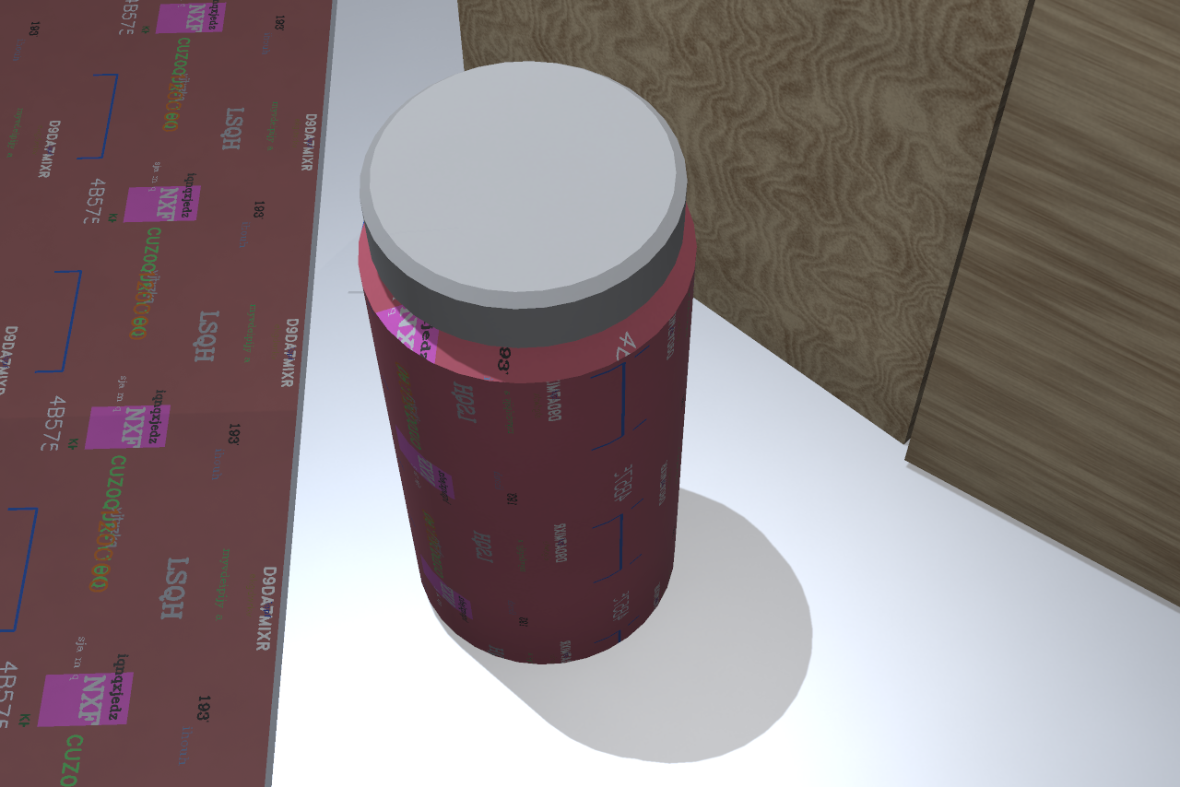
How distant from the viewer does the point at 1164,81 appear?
0.28m

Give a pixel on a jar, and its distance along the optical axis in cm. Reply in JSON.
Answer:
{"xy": [533, 349], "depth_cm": 28.3}

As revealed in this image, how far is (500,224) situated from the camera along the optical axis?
27.8 cm

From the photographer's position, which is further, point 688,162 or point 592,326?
point 688,162

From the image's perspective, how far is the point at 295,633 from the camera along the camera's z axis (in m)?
0.39

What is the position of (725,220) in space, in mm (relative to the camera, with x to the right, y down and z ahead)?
(34, -43, 410)

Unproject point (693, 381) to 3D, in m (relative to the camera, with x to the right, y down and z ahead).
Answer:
(0.027, -0.003, 0.430)

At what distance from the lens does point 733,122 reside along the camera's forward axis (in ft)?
1.25

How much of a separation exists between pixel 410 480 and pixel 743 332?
0.432ft

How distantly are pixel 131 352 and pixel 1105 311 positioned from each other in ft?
4.16

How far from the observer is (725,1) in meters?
0.35

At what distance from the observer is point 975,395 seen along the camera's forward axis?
14.83 inches

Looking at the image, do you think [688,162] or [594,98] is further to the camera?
[688,162]

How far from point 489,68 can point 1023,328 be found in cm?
13.0

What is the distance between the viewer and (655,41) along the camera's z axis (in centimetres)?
38.3

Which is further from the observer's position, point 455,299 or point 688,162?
point 688,162

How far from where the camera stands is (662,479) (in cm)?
33.8

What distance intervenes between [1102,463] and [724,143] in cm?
11.4
